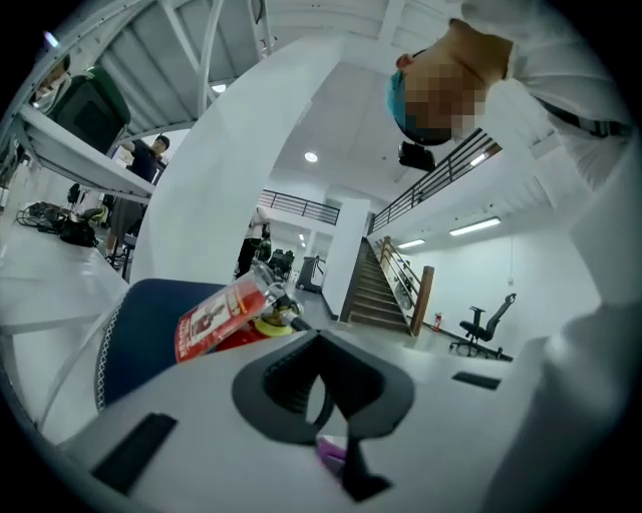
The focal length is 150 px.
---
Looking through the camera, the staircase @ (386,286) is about 3.28 meters away.
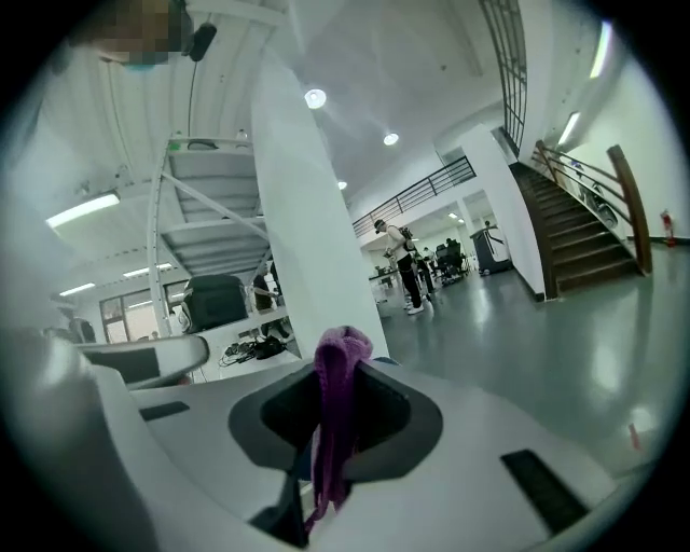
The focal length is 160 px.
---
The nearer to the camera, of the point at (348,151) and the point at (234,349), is the point at (234,349).
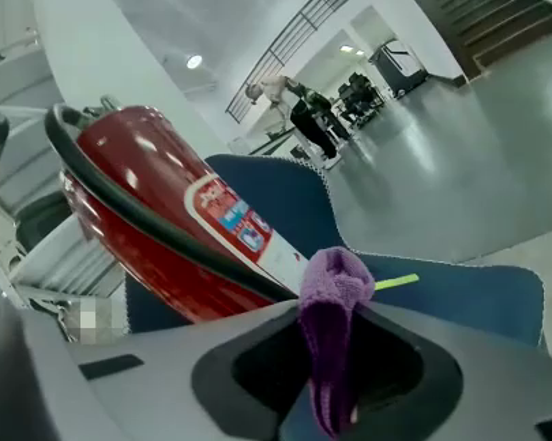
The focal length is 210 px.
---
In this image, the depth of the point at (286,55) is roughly 4.63 meters.
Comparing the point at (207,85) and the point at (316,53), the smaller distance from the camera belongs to the point at (316,53).
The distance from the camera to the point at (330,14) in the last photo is 3.42 meters.
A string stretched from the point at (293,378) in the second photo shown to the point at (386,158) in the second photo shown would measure 6.82 meters.
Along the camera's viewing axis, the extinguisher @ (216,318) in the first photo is 0.15 meters out.
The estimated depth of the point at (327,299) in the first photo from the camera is 3.17 meters.
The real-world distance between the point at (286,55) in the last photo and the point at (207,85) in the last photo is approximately 2.97 meters.
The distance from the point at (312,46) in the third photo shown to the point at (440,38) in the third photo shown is 4.36 meters.
